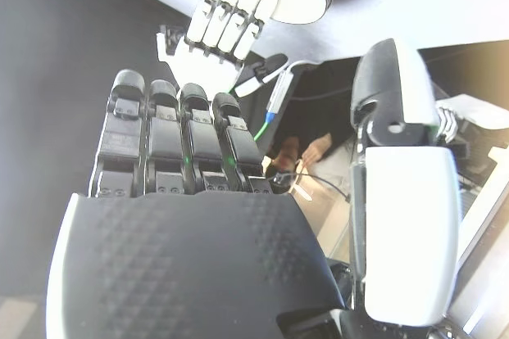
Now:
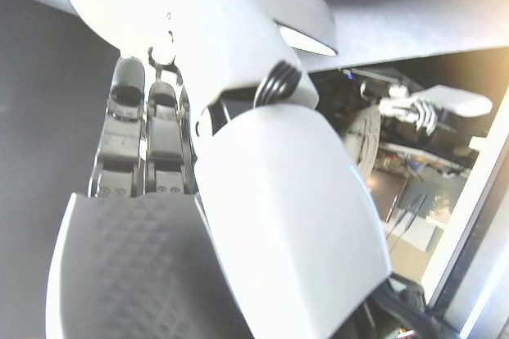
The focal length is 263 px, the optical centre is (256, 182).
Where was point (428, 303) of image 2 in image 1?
hidden
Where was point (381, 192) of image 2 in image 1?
hidden
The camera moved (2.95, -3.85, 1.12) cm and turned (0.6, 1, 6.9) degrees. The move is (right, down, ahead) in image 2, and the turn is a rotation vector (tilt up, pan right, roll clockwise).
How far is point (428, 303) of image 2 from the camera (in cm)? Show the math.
Same point in image 1: hidden, so can't triangulate
Depth ≈ 41.4 cm
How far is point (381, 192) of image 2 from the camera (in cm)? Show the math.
Same point in image 1: hidden, so can't triangulate
Depth ≈ 162.6 cm
